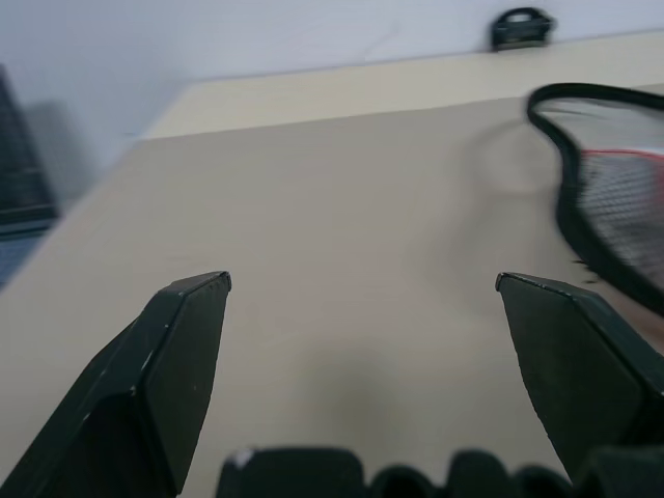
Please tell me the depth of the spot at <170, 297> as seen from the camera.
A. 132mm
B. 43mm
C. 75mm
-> C
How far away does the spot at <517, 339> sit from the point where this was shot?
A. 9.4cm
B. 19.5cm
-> A
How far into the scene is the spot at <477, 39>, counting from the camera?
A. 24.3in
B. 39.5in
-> A
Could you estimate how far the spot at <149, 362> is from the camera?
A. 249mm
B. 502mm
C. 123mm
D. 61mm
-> D
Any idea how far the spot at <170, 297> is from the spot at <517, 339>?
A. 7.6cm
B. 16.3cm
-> A
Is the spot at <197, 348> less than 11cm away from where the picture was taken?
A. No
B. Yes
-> B
